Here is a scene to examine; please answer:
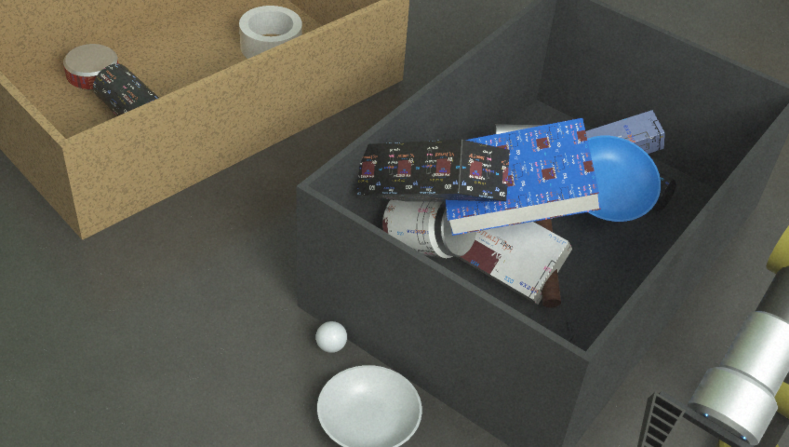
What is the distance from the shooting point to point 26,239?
1439 mm

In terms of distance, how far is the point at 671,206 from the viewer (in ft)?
5.134

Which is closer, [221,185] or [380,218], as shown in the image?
[380,218]

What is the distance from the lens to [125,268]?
1413 mm

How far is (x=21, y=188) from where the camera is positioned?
59.39 inches

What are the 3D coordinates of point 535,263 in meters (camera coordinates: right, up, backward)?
(0.188, -0.053, -1.387)

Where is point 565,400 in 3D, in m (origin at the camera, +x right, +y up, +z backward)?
(0.186, -0.194, -1.135)

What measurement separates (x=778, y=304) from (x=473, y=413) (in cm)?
47.8

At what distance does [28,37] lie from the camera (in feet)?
5.454

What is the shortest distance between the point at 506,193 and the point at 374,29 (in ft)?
1.548

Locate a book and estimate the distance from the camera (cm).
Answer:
(535,179), 129.1 cm

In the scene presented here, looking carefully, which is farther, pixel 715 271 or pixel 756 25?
pixel 756 25

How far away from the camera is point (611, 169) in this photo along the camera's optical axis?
1.507m

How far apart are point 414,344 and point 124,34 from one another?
0.853 meters

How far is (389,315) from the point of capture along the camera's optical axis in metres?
1.259

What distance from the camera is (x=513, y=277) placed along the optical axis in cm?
139.1

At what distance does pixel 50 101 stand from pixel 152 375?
574 millimetres

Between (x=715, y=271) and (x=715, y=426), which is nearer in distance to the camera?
(x=715, y=426)
